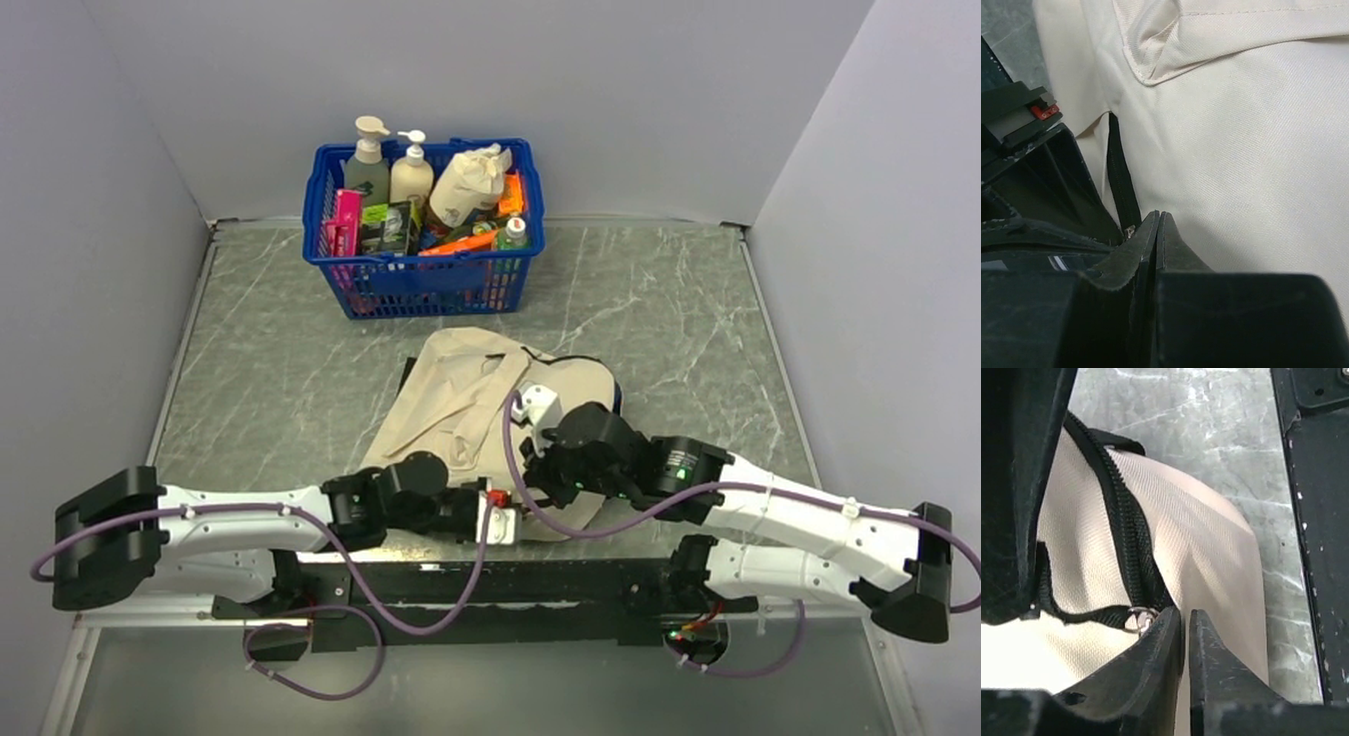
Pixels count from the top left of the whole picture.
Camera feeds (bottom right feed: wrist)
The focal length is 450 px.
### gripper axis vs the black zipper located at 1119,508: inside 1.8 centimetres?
No.

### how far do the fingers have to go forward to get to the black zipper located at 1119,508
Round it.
The axial distance from the jaws to the black zipper located at 1119,508 is 0.03 metres.

